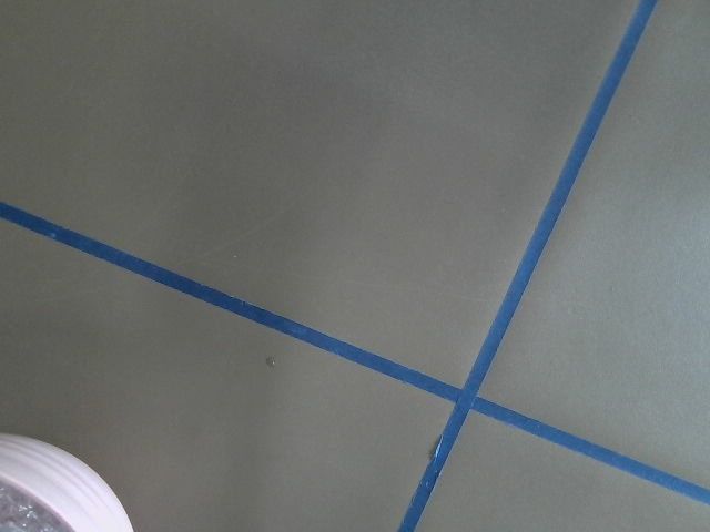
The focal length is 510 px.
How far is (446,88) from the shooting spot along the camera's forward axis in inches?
12.67

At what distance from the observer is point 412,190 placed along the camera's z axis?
0.327m

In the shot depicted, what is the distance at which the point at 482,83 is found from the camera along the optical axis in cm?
32.2

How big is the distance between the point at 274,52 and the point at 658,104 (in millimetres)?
245

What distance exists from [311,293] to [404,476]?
0.138 meters

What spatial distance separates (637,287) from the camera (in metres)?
0.336

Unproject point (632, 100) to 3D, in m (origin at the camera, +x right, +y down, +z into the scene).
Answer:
(0.175, -0.104, 0.325)

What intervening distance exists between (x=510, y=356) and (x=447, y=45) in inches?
7.99

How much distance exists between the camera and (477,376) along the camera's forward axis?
13.36 inches

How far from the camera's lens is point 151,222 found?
12.83 inches

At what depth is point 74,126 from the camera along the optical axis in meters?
0.319

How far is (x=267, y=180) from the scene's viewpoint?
325 mm

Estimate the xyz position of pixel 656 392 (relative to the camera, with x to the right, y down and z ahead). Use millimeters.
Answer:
(201, 86, 343)

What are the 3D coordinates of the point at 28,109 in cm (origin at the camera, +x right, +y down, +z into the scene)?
(-20.4, -9.7, 31.8)

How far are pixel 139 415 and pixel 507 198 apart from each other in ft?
0.913

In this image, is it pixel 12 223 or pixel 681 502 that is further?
pixel 681 502

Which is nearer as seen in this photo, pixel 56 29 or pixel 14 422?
pixel 56 29

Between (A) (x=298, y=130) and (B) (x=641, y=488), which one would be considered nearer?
(A) (x=298, y=130)

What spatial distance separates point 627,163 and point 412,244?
14.7 centimetres

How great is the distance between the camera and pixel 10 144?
1.048 ft

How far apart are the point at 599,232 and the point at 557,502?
18.5cm
